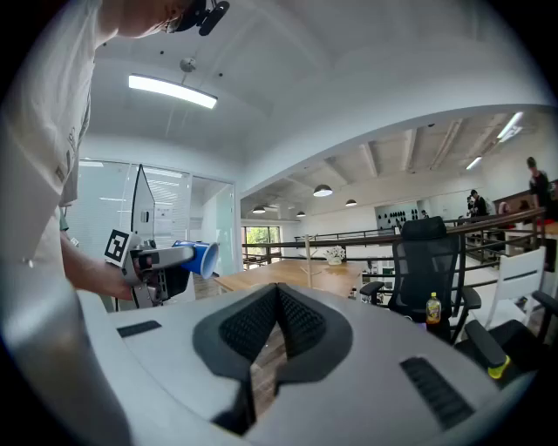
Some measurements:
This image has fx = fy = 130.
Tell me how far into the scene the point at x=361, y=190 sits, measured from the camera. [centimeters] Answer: The point at x=361, y=190 sits about 607.0cm away.
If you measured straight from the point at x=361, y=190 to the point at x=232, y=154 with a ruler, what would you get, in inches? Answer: I get 244.4in.
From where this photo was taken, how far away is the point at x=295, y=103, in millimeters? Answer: I'd say 1973mm.
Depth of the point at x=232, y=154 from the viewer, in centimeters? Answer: Close to 295.2cm.
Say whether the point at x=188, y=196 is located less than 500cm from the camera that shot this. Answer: yes
